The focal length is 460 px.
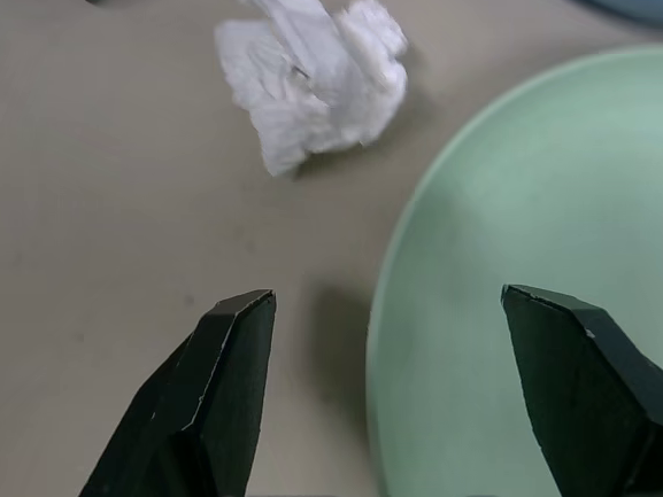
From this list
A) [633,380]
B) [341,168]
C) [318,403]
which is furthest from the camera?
[341,168]

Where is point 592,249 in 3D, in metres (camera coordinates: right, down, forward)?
(0.079, 0.000, 0.136)

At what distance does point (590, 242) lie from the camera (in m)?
0.14

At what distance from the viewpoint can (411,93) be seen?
15.0 centimetres

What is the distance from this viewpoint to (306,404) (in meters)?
0.12

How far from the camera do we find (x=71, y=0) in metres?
0.16

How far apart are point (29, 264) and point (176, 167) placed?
0.05 metres

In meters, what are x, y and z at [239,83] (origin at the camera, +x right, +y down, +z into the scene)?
(-0.026, -0.046, 0.128)

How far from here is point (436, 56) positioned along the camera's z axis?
15.6cm

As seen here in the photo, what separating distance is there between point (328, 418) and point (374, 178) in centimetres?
7.1

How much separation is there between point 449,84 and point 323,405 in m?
0.11

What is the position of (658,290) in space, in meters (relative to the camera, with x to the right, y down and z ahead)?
(0.098, 0.013, 0.134)

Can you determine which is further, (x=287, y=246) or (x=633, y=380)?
(x=287, y=246)

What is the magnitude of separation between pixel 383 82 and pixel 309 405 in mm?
90

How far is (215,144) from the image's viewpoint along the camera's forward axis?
0.470ft

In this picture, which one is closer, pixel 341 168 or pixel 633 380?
pixel 633 380

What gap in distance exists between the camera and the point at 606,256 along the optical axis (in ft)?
0.45

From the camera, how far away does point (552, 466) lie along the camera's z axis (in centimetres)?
8.0

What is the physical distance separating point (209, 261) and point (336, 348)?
4.5cm

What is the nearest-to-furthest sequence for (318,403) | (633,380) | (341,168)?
(633,380) → (318,403) → (341,168)

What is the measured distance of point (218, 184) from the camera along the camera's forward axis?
13.9 cm

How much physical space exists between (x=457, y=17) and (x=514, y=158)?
0.06 meters

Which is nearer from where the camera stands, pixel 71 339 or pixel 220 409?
pixel 220 409
